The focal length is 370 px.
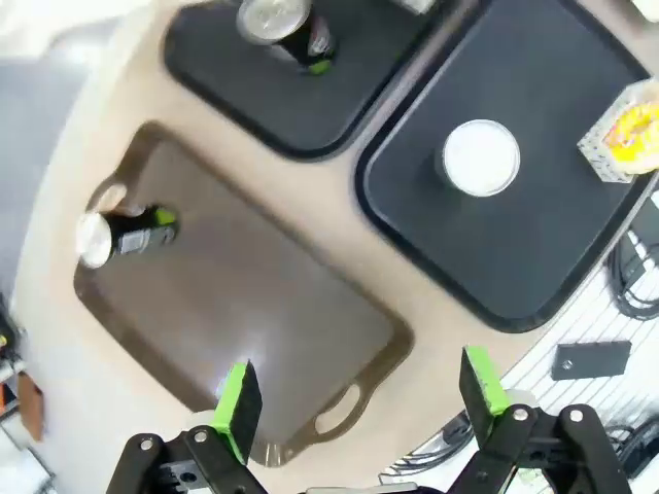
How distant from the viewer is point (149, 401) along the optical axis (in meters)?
0.49

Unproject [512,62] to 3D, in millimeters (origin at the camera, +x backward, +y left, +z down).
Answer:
(-303, -174, -202)

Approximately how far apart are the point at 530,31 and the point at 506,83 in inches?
2.79

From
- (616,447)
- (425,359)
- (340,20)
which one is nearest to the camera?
(340,20)

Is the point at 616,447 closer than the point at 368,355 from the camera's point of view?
No

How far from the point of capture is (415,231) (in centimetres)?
36.0

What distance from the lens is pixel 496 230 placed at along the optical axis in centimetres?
34.7

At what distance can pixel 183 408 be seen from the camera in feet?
1.56

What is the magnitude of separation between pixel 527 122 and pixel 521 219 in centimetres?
9.8

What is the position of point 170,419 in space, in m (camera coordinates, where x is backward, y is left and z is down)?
(-0.490, 0.251, 0.232)

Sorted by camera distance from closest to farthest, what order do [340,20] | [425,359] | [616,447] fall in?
[340,20] → [425,359] → [616,447]

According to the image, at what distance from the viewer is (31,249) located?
46.7cm

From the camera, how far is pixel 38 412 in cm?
56.0

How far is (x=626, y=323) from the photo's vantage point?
0.48 m

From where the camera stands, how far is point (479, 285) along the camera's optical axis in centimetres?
36.2

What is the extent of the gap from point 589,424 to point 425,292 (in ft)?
0.98

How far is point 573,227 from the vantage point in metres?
0.33

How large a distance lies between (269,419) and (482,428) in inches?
15.80

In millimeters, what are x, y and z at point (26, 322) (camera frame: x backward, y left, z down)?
(-512, 576, 105)

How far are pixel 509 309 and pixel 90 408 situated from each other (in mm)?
682

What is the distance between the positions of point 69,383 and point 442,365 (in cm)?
62.4

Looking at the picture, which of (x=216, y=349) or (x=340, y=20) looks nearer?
(x=340, y=20)

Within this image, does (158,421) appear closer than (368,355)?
No
